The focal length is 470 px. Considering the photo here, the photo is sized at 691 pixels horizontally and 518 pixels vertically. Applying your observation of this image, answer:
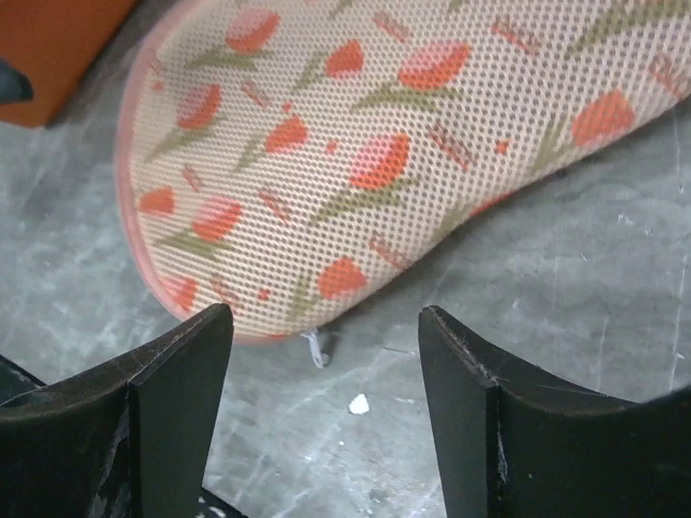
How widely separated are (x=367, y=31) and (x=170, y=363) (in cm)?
17.4

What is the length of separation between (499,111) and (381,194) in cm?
5.5

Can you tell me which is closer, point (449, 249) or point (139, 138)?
point (449, 249)

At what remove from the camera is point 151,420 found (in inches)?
3.43

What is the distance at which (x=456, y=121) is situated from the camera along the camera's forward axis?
0.599 ft

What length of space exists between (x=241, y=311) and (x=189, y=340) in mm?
103

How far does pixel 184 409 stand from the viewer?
10.4 centimetres

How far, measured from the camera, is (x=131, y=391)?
3.15 inches

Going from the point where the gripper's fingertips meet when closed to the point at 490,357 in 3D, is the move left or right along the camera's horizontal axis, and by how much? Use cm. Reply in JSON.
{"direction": "right", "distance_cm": 3.6}

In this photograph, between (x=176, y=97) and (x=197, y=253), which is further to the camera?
(x=176, y=97)

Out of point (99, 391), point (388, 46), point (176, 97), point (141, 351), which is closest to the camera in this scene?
point (99, 391)

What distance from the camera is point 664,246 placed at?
0.176 metres

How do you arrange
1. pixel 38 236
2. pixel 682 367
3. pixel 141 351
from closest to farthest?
1. pixel 141 351
2. pixel 682 367
3. pixel 38 236

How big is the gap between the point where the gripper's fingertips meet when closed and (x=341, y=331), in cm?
8.5

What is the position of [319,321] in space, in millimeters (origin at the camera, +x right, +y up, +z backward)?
(-12, -28, -209)

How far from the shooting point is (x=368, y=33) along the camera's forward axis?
20.9 centimetres

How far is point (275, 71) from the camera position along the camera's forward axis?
0.230 metres

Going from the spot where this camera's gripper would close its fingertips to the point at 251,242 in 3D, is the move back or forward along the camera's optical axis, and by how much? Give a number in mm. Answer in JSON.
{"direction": "forward", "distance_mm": 62}

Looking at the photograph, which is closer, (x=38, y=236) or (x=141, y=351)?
(x=141, y=351)

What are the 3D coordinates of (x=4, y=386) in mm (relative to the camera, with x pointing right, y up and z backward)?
(-264, -99, -358)

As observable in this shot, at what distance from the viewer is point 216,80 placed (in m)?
0.244

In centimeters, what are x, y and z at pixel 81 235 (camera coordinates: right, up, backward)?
(-20.3, 1.8, -35.6)

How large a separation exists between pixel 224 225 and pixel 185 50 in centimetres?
10.2

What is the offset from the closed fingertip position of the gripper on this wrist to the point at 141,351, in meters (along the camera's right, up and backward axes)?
(-0.038, -0.002, 0.047)

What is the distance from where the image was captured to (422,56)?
0.193m

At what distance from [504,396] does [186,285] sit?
18.1 cm

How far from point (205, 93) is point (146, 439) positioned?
20.5 cm
